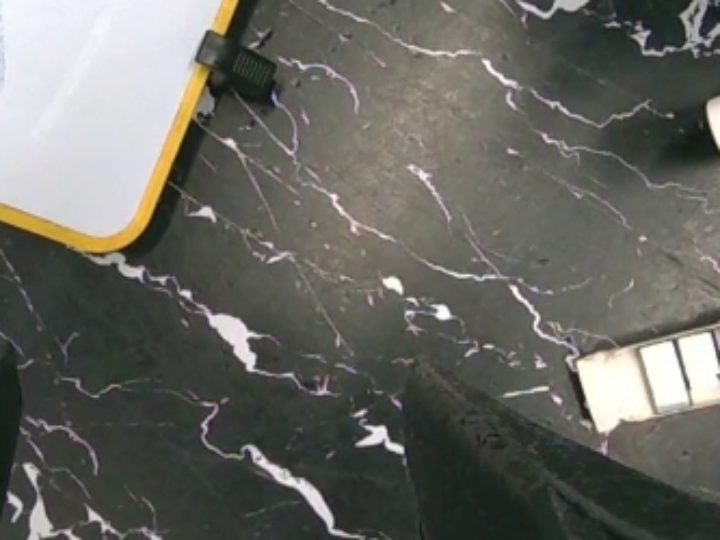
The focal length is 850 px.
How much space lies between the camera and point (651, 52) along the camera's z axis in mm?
345

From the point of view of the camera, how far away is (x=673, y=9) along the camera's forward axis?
0.34m

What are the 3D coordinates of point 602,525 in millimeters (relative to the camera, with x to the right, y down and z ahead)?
(21, 23, 80)

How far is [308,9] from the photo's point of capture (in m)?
0.35

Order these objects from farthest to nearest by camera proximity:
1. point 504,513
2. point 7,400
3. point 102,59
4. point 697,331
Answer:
1. point 697,331
2. point 102,59
3. point 7,400
4. point 504,513

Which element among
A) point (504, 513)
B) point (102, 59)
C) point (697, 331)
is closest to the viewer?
point (504, 513)

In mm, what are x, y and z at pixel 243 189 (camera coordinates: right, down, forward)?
(-49, -34, 352)

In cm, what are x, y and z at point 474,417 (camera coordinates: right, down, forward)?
(1.4, 1.9, 11.4)

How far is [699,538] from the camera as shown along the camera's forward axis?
0.08 m

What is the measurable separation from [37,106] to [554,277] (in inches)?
8.19

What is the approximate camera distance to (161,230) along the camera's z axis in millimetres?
354

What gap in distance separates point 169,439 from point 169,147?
124mm

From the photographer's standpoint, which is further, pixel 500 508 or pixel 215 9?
pixel 215 9

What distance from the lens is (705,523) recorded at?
0.272 ft

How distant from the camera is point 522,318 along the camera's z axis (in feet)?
1.14

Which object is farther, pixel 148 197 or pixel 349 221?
pixel 349 221

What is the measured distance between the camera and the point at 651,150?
1.133 feet

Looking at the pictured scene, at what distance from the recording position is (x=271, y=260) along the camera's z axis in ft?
1.15

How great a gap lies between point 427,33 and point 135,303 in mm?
164

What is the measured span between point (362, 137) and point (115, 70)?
0.337 feet

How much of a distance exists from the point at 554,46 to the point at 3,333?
0.851 ft

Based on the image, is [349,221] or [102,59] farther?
[349,221]

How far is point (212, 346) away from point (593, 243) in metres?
0.16
